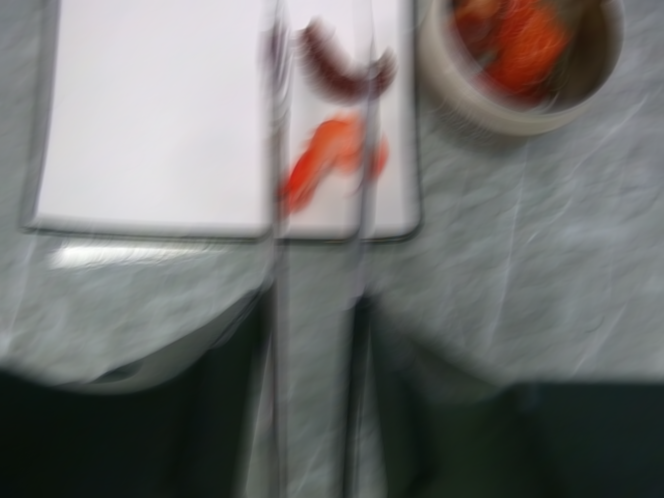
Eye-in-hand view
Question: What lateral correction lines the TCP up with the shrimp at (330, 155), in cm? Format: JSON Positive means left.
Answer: {"left_cm": -0.4}

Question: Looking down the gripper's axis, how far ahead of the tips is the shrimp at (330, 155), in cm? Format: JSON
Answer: {"value_cm": 11.4}

